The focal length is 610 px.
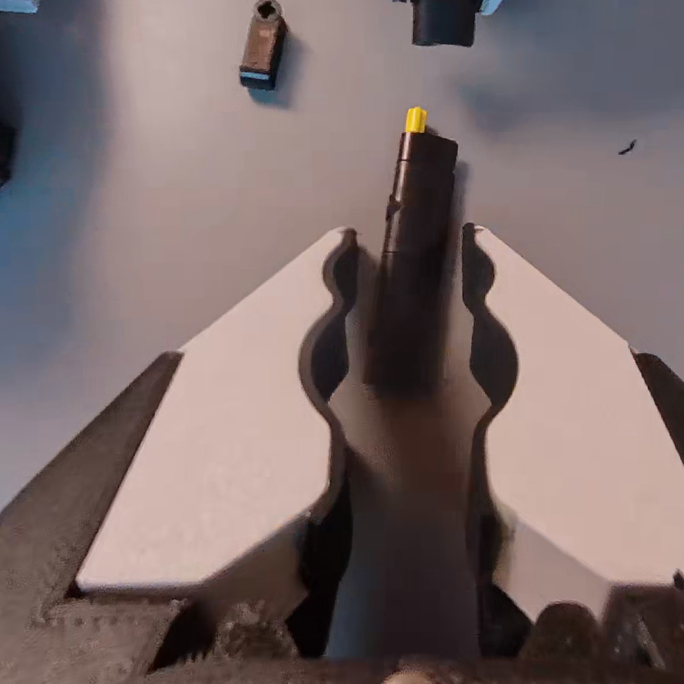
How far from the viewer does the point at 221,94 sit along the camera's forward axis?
16.3cm

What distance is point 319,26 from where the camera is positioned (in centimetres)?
16.2

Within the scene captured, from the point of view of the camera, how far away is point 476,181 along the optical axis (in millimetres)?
153

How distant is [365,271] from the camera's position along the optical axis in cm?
15.4

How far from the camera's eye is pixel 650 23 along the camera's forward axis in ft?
0.50
